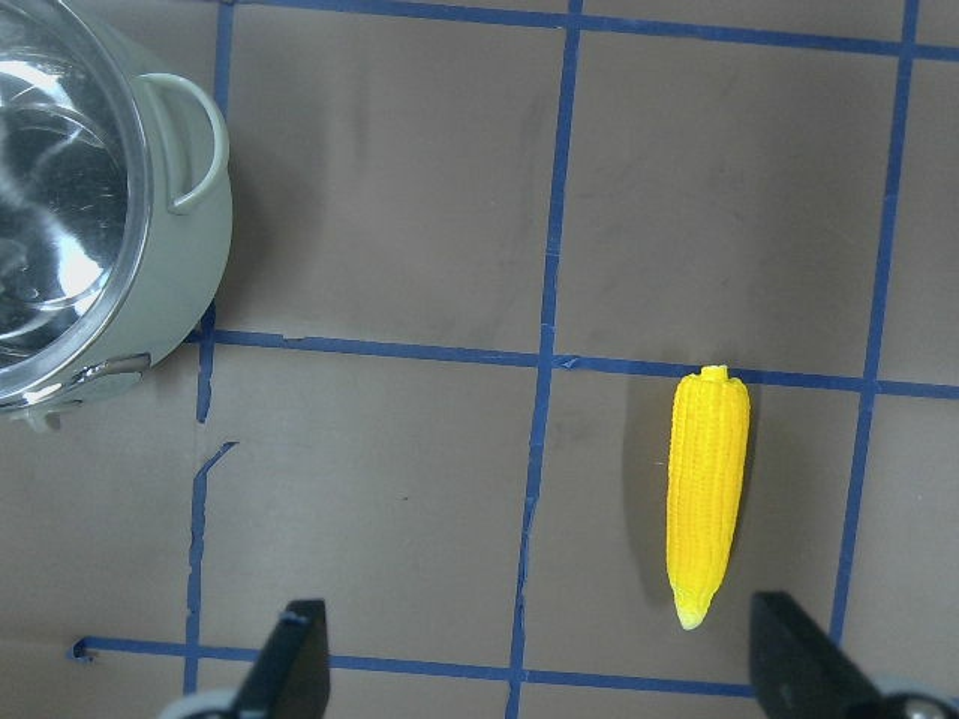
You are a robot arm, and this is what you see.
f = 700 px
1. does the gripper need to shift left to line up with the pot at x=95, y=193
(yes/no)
yes
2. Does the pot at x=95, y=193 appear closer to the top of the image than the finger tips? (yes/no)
yes
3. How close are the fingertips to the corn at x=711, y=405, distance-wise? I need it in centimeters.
32.8
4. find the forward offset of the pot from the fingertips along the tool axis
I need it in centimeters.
29.8
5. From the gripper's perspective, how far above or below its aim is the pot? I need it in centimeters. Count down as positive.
-13.5
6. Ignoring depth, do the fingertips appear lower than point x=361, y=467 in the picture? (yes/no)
yes
